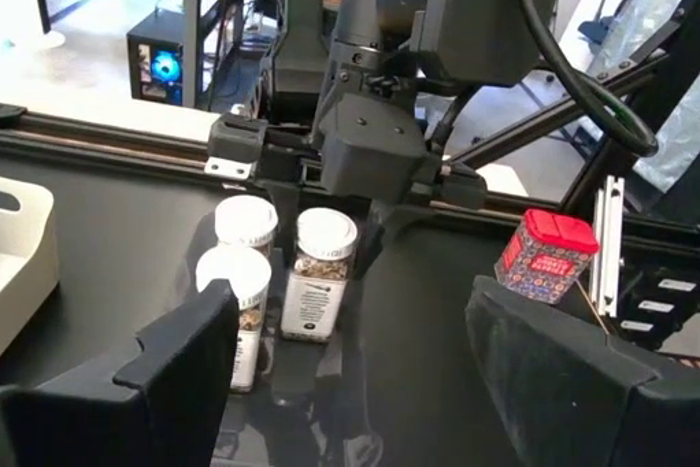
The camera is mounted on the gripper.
need width of the white-lidded spice jar near (326, 228)
A. 9.2 centimeters
B. 6.2 centimeters
C. 4.1 centimeters
=> C
Which one is more in the foreground, the white-lidded spice jar near (326, 228) or the red-lidded spice box?
A. the white-lidded spice jar
B. the red-lidded spice box
=> A
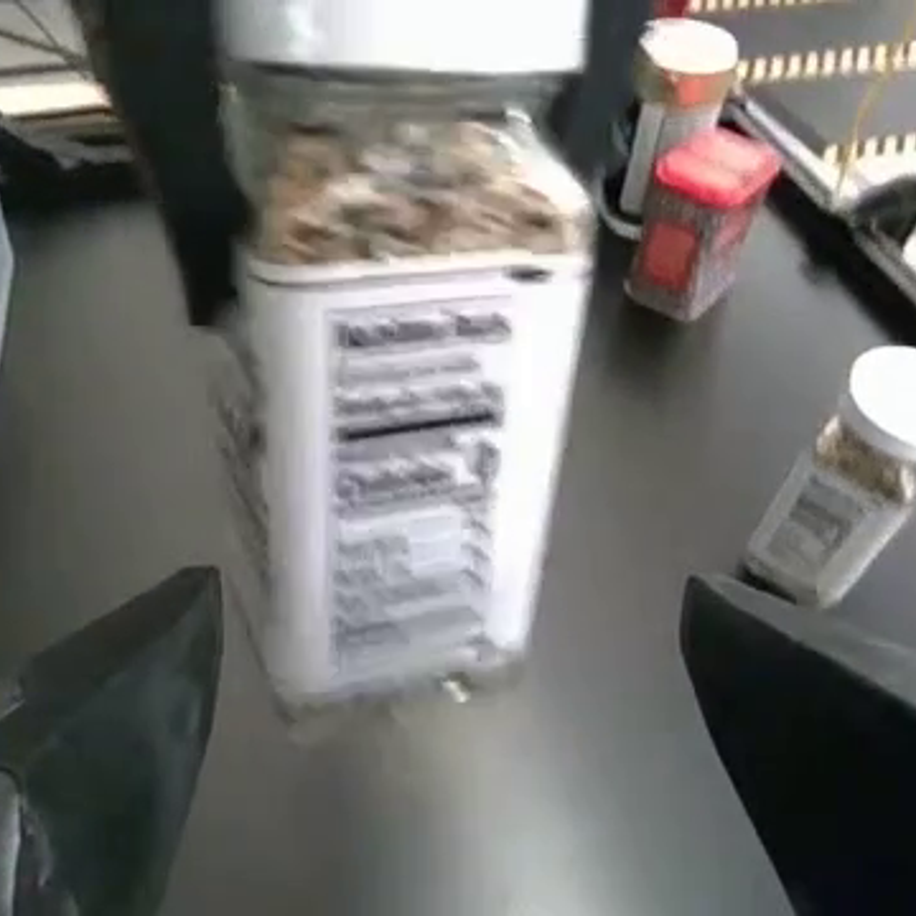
need width of the red-lidded spice box near (716, 169)
A. 6.1 centimeters
B. 3.4 centimeters
C. 11.0 centimeters
=> A
Which one is more in the foreground, the white-lidded spice jar near (909, 421) or the red-lidded spice box near (716, 169)?
A. the red-lidded spice box
B. the white-lidded spice jar
=> B
